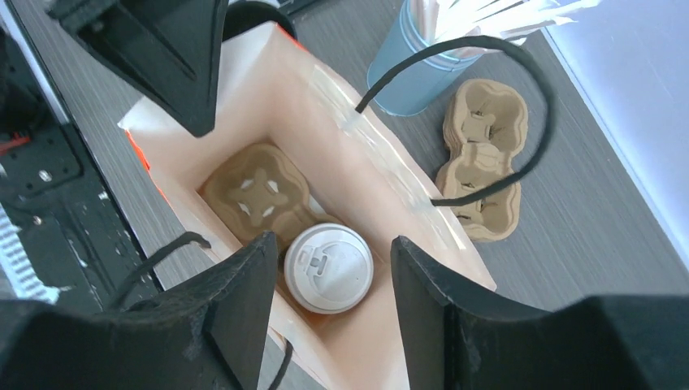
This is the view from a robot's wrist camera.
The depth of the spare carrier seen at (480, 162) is 0.450 m.
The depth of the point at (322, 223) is 0.392 m.
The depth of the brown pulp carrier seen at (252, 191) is 0.364 m.
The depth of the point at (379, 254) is 0.370 m.
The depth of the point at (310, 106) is 0.266 m.
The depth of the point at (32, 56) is 0.433 m.
